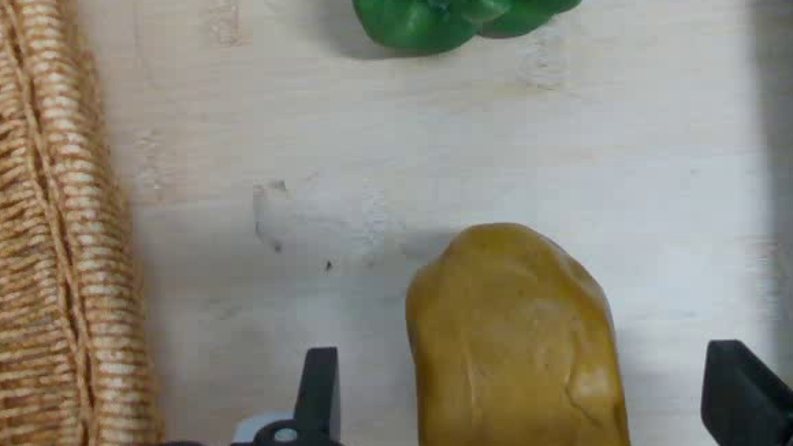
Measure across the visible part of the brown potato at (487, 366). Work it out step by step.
Physical size ≈ 4.5 cm
Endpoints: (415, 374), (617, 353)
Size in pixels = √((617 − 415)² + (374 − 353)²) = 203 px
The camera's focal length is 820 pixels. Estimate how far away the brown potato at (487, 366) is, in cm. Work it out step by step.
Distance from the camera = focal length × physical size ÷ size in pixels = 820 × 4.5 ÷ 203 = 18.2 cm
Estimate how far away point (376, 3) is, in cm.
20.9
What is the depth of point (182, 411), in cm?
23.8
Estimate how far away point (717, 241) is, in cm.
22.5
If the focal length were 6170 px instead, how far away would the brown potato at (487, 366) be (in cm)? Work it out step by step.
Distance from the camera = focal length × physical size ÷ size in pixels = 6170 × 4.5 ÷ 203 = 136.8 cm
